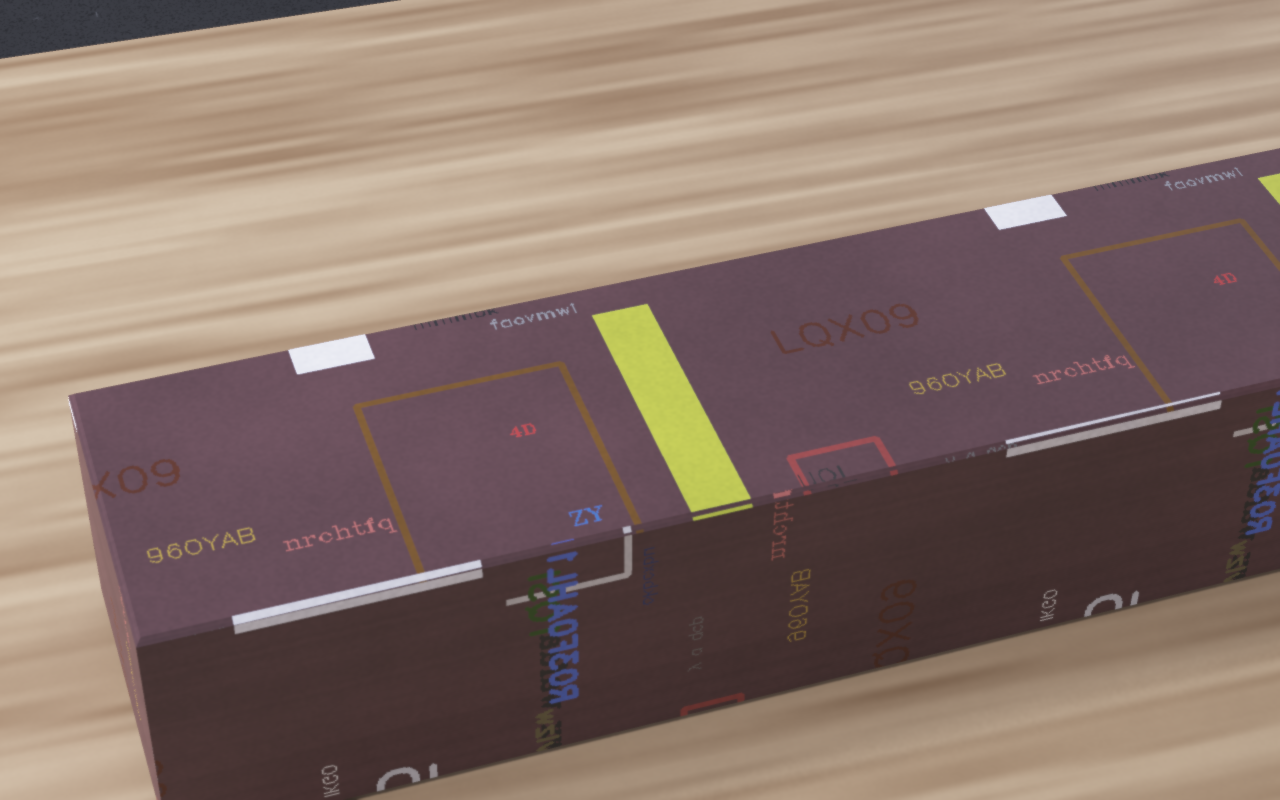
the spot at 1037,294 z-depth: 375 mm.
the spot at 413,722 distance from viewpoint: 349 mm.
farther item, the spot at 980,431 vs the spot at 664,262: The spot at 664,262.
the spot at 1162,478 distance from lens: 367 mm.
